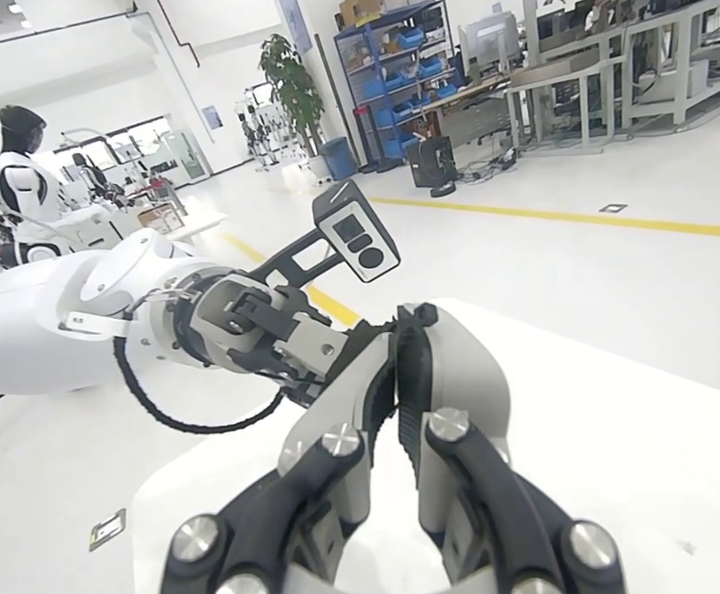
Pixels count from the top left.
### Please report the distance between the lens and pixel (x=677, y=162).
2.52m

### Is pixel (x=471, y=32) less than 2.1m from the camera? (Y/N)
N

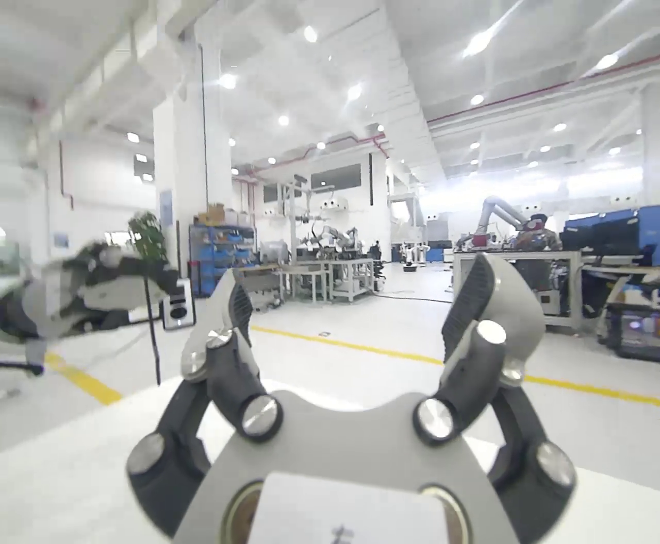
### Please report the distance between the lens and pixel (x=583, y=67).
4.15m

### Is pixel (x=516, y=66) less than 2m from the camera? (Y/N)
N

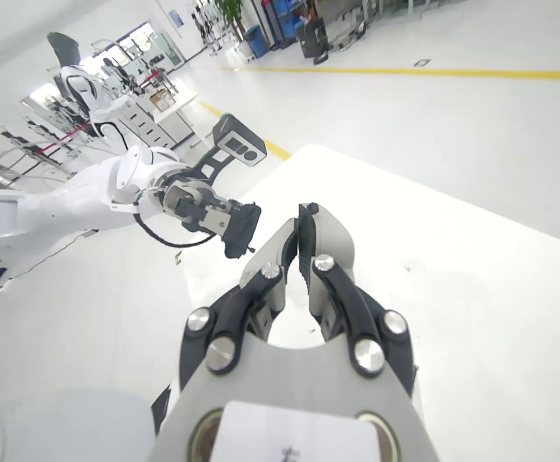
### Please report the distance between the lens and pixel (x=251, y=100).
3.14m

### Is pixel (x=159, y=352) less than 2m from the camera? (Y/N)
Y

